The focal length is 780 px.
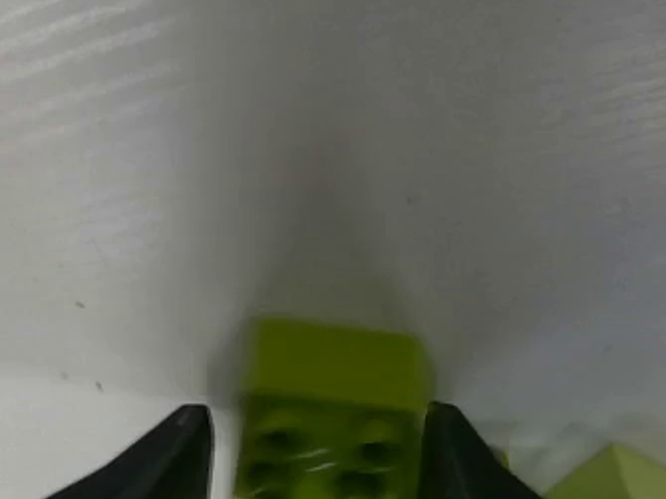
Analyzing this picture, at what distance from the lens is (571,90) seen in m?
0.118

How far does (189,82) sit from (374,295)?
0.159 ft

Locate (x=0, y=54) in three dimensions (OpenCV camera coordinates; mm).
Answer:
(-48, -28, 116)

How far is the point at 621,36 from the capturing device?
114 millimetres

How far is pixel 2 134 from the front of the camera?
123mm

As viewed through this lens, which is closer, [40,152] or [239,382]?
[40,152]

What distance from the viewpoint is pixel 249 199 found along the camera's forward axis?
129mm

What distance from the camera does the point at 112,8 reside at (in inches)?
4.41

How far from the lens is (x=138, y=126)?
122mm

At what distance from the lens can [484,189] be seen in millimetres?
127

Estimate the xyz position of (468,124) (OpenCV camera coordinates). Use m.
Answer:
(0.020, -0.019, 0.121)

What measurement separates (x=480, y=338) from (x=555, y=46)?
5.4cm

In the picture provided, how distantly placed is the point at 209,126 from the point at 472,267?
0.050 metres

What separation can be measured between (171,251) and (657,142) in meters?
0.080

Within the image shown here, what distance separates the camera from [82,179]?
12.7cm

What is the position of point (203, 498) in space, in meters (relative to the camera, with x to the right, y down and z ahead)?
(-0.024, 0.046, 0.141)

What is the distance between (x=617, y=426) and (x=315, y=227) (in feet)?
0.255

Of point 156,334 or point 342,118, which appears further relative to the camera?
point 156,334

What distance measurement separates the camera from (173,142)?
4.85 inches

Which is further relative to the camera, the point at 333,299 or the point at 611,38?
the point at 333,299

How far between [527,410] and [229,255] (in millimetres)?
68
